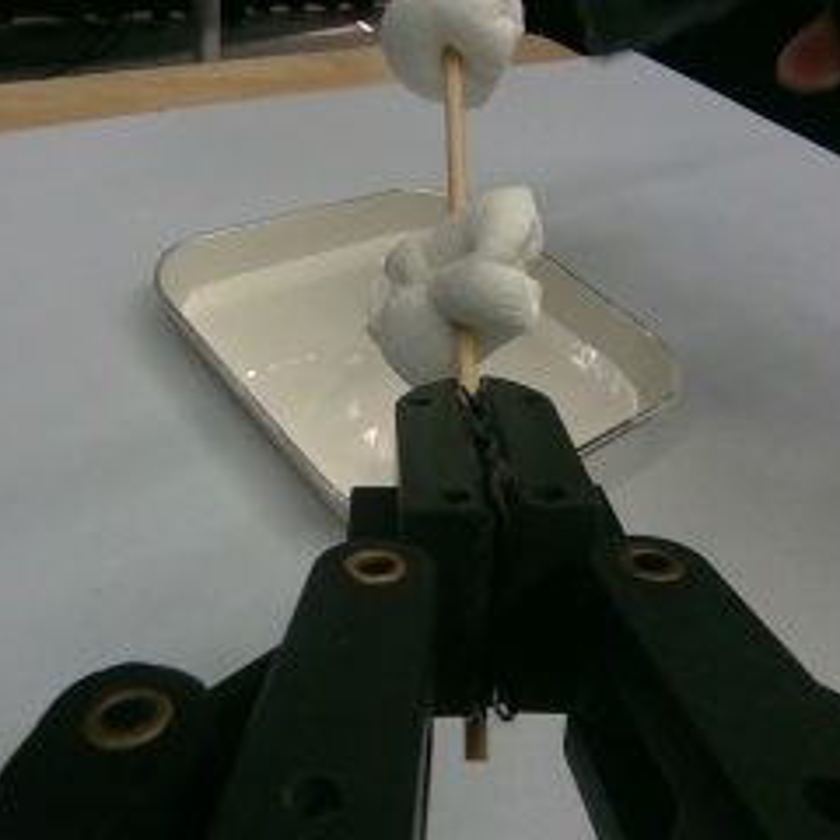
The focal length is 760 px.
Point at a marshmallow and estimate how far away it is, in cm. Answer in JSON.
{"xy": [414, 36], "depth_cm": 16.9}
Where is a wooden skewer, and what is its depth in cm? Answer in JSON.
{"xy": [463, 337], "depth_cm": 12.4}
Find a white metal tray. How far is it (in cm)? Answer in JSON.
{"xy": [264, 281], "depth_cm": 29.6}
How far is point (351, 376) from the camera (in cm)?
26.6
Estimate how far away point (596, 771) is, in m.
0.072
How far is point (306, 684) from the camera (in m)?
0.057
